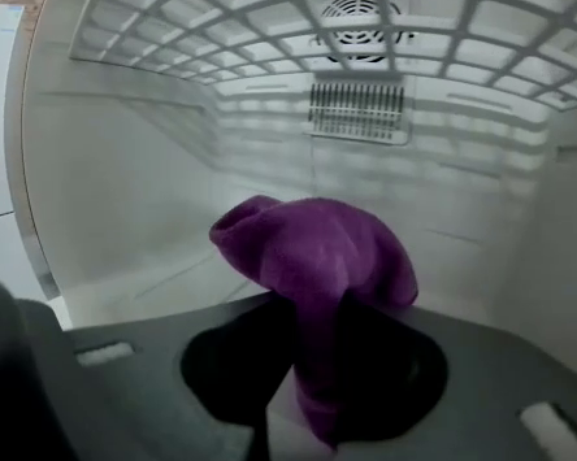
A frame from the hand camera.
<question>Can you measure the vent grille near x=354, y=112 to the purple cloth near x=319, y=252? [centimetres] Tell me briefly.</question>
<answer>That's roughly 13.5 centimeters.</answer>
<question>Can you measure the spot at x=461, y=79 to the spot at x=159, y=272? [centimetres] Tell me briefly.</question>
<answer>That's roughly 32.1 centimeters.</answer>
<question>Can you measure the spot at x=239, y=91 to the spot at x=183, y=108? [centimetres] Tell me briefly.</question>
<answer>That's roughly 6.6 centimeters.</answer>
<question>Can you measure the spot at x=345, y=70 to the spot at x=464, y=183? [centimetres] Tell me briefly.</question>
<answer>That's roughly 13.2 centimeters.</answer>
<question>please estimate depth for the purple cloth near x=319, y=252
[centimetres] Tell me briefly.</question>
<answer>Approximately 8.2 centimeters.</answer>
<question>depth from camera for the vent grille near x=354, y=112
[centimetres] Tell me briefly.</question>
<answer>14.4 centimeters.</answer>
<question>Give me the range from the camera to the spot at x=239, y=91. [centimetres] Tell me briefly.</question>
<answer>Roughly 19.2 centimeters.</answer>
<question>Tell me if the spot at x=461, y=79 is nearer to the camera than 20 centimeters. Answer yes or no.</question>
<answer>Yes.</answer>
